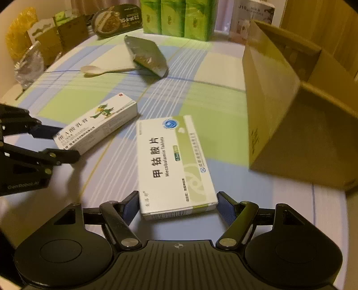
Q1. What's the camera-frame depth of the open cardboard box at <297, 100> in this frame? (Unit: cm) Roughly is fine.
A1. 10

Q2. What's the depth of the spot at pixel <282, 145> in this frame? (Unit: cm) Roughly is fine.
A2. 15

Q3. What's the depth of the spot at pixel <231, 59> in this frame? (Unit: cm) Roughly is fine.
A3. 38

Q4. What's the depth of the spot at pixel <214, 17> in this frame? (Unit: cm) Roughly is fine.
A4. 39

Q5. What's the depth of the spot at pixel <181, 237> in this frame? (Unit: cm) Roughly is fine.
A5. 15

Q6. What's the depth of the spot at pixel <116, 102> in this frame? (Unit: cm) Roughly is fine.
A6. 22

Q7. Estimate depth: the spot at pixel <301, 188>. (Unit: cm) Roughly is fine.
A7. 18

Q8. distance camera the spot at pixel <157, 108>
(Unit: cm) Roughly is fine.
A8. 26

